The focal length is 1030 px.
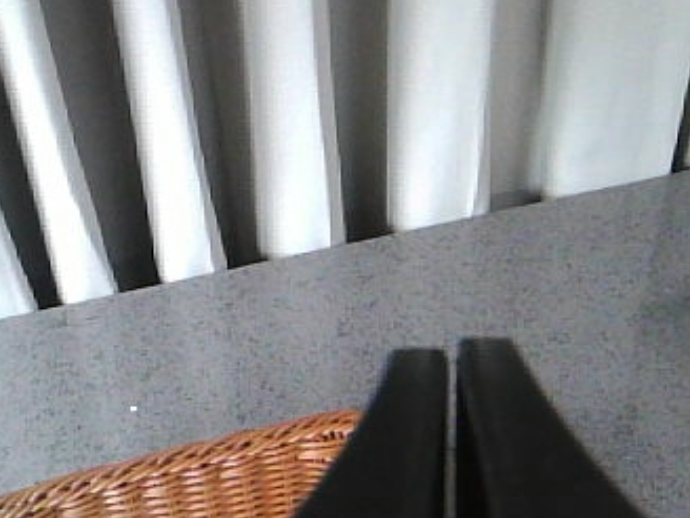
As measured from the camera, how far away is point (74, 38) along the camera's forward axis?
0.69m

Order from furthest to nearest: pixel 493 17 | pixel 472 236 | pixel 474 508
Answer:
pixel 472 236, pixel 493 17, pixel 474 508

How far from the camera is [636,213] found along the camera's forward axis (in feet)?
2.75

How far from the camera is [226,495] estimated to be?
2.020ft

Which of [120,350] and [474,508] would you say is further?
[120,350]

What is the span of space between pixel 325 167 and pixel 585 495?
701 millimetres

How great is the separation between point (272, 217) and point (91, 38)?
0.19 m

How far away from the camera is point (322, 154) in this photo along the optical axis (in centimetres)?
76.5

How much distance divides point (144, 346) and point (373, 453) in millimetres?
689

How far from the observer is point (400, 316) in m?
0.77

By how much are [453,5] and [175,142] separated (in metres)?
0.21

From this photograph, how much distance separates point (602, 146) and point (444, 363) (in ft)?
2.50

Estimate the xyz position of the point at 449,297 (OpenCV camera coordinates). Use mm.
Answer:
(78, 30, 781)

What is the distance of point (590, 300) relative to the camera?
0.77 m

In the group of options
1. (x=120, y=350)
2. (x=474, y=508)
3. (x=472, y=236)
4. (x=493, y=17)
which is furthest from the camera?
(x=472, y=236)

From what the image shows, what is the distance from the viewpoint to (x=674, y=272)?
0.79 meters

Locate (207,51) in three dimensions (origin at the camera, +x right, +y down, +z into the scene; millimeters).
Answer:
(-95, -143, 716)

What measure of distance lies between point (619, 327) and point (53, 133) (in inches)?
16.33

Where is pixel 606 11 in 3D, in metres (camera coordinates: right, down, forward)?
(0.194, -0.184, 0.741)

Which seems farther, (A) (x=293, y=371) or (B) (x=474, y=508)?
(A) (x=293, y=371)

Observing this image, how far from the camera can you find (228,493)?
615mm

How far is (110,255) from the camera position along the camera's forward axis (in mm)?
800

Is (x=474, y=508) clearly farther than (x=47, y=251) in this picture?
No
